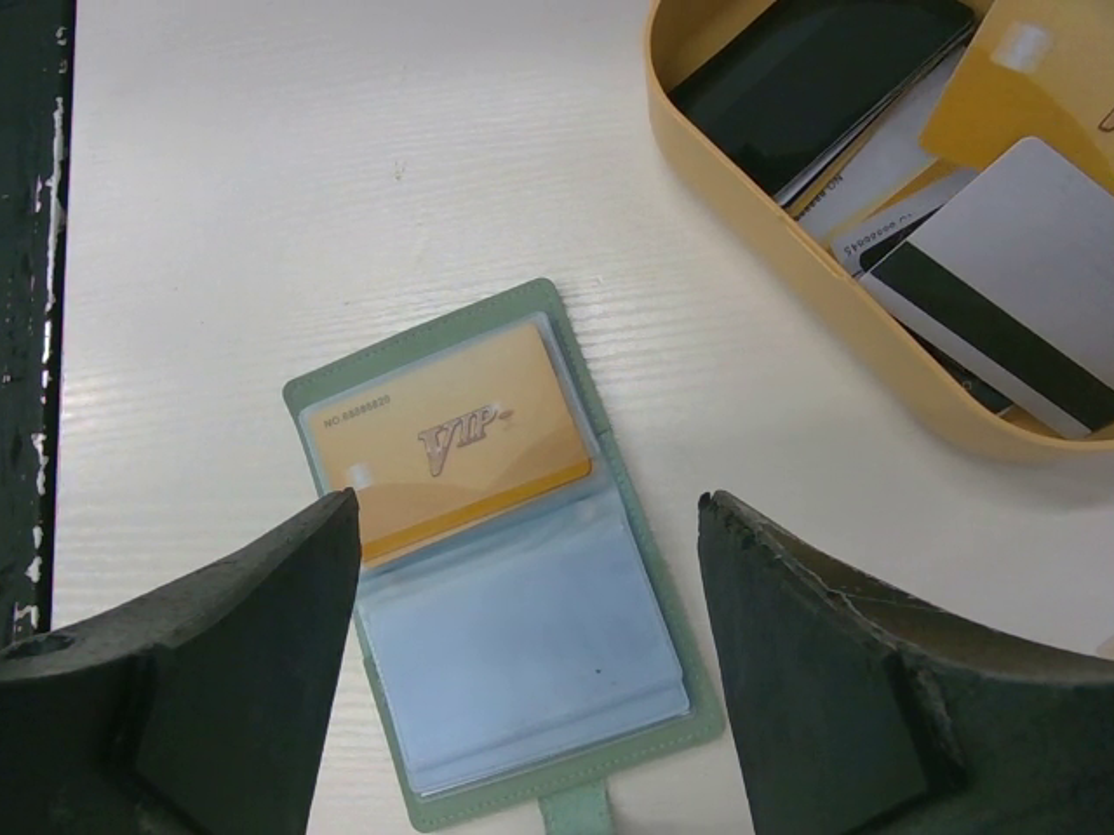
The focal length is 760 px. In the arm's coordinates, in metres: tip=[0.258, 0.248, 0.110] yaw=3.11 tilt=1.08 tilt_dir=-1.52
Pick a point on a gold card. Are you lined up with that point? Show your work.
Gold card: at (444, 435)
Going straight down, the gripper lands at: (573, 525)
Gap right in the picture ≈ -0.043 m
Gap up in the picture ≈ 0.030 m
Picture right, in the arm's axes = (cos(yaw), sin(yaw)) = (cos(3.11), sin(3.11)) = (-1.000, 0.032)
Picture up, in the arm's axes = (-sin(yaw), cos(yaw)) = (-0.032, -1.000)
Move = gap right · picture right + gap up · picture up = -0.043 · (-1.000, 0.032) + 0.030 · (-0.032, -1.000) = (0.042, -0.031) m
Target = tip + move = (0.258, 0.248) + (0.042, -0.031) = (0.300, 0.217) m
Length of the move = √(0.042² + (-0.031)²) = 0.052 m
Lined up (within 0.02 m)? 0.052 ≥ 0.02, so no
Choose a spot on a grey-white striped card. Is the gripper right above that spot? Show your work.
Grey-white striped card: at (1071, 279)
Going straight down, the gripper lands at: (573, 525)
Gap right in the picture ≈ 0.146 m
Gap up in the picture ≈ 0.068 m
Picture right, in the arm's axes = (cos(yaw), sin(yaw)) = (cos(3.11), sin(3.11)) = (-1.000, 0.032)
Picture up, in the arm's axes = (-sin(yaw), cos(yaw)) = (-0.032, -1.000)
Move = gap right · picture right + gap up · picture up = 0.146 · (-1.000, 0.032) + 0.068 · (-0.032, -1.000) = (-0.148, -0.063) m
Target = tip + move = (0.258, 0.248) + (-0.148, -0.063) = (0.110, 0.185) m
Length of the move = √((-0.148)² + (-0.063)²) = 0.161 m
Lined up (within 0.02 m)? 0.161 ≥ 0.02, so no
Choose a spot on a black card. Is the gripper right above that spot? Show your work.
Black card: at (818, 70)
Going straight down, the gripper lands at: (573, 525)
Gap right in the picture ≈ 0.082 m
Gap up in the picture ≈ 0.145 m
Picture right, in the arm's axes = (cos(yaw), sin(yaw)) = (cos(3.11), sin(3.11)) = (-1.000, 0.032)
Picture up, in the arm's axes = (-sin(yaw), cos(yaw)) = (-0.032, -1.000)
Move = gap right · picture right + gap up · picture up = 0.082 · (-1.000, 0.032) + 0.145 · (-0.032, -1.000) = (-0.087, -0.142) m
Target = tip + move = (0.258, 0.248) + (-0.087, -0.142) = (0.171, 0.106) m
Length of the move = √((-0.087)² + (-0.142)²) = 0.167 m
Lined up (within 0.02 m)? 0.167 ≥ 0.02, so no
